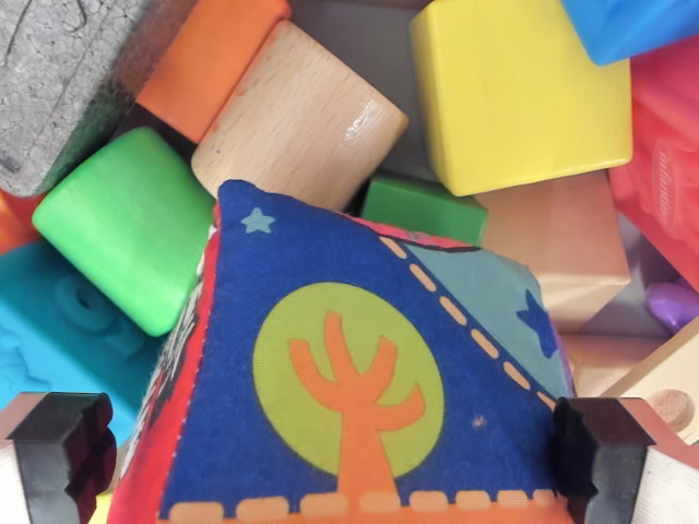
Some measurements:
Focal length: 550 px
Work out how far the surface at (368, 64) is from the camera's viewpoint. Approximately 6.4 inches
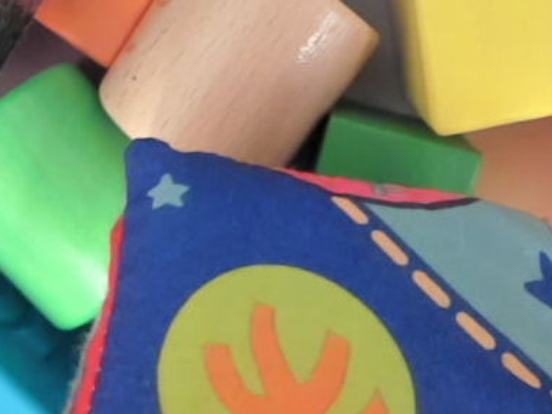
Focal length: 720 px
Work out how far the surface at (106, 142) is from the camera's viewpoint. Approximately 6.0 inches
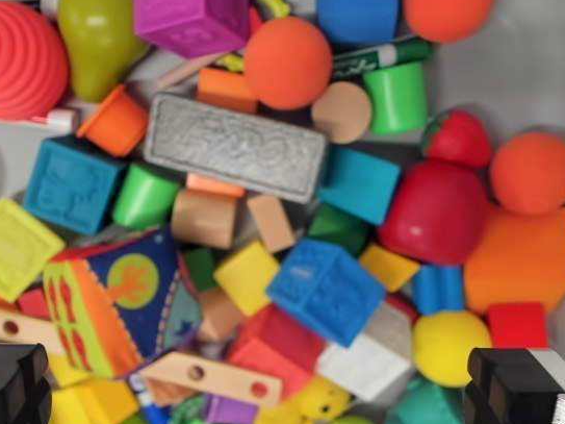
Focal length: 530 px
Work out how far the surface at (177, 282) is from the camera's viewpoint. Approximately 13.8 inches
